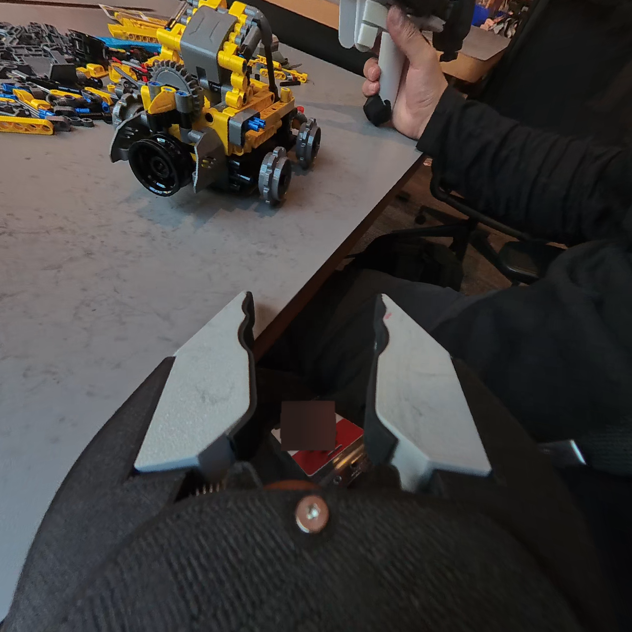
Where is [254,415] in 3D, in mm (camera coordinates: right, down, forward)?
(-17, 27, 73)

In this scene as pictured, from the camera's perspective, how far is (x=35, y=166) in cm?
19.0

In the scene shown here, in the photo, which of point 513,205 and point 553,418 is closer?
point 553,418

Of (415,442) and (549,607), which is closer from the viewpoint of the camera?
(549,607)

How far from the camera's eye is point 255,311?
156 millimetres

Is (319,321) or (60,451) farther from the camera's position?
(319,321)

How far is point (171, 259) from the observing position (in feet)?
0.545

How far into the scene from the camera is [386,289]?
356mm

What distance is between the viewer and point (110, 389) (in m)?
0.115

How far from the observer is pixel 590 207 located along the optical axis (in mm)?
327

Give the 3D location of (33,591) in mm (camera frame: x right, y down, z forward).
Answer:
(-45, 44, 43)

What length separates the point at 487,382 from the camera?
18.5cm

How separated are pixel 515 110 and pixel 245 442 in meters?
1.209

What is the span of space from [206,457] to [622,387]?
0.628 ft

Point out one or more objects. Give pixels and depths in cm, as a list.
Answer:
- grey table [92,276]: 14.6 cm

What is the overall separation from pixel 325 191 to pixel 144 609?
269 millimetres

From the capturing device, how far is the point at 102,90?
277 millimetres
